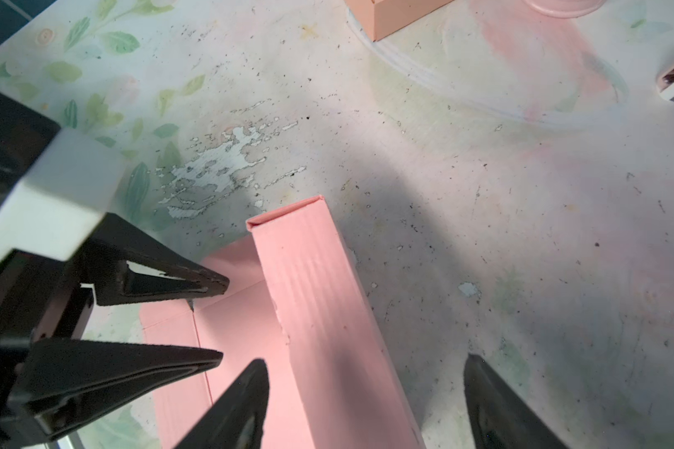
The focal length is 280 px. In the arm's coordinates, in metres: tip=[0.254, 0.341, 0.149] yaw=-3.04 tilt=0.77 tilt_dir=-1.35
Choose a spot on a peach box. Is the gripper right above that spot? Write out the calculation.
Peach box: at (293, 315)
Going straight down, the gripper lands at: (366, 356)
Offset right in the image: about -0.034 m
Offset up in the image: about 0.015 m
Image right, in the arm's axes = (cos(yaw), sin(yaw)) = (cos(-3.04), sin(-3.04)) = (-0.995, -0.101)
Image up, in the arm's axes = (-sin(yaw), cos(yaw)) = (0.101, -0.995)
Move = offset right * image right + offset up * image up = -0.034 * (-0.995, -0.101) + 0.015 * (0.101, -0.995) = (0.035, -0.011) m
New position = tip + move = (0.254, 0.341) + (0.035, -0.011) = (0.289, 0.330) m
Length of the move = sqrt(0.035^2 + (-0.011)^2) = 0.037 m
Lined up (within 0.02 m)? 0.037 >= 0.02, so no
